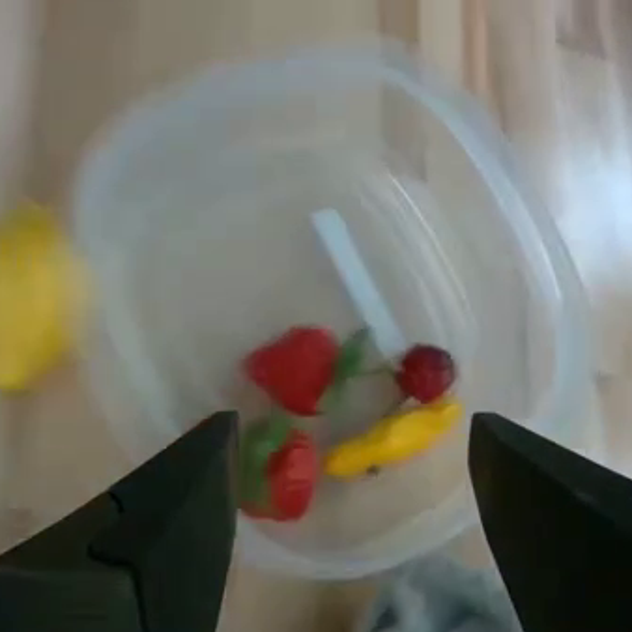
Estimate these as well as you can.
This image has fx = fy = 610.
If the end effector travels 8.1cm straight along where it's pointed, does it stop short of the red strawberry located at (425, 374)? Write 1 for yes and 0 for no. 1
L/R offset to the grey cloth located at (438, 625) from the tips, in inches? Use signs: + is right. 1
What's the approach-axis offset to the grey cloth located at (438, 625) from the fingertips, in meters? 0.05
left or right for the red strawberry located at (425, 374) right
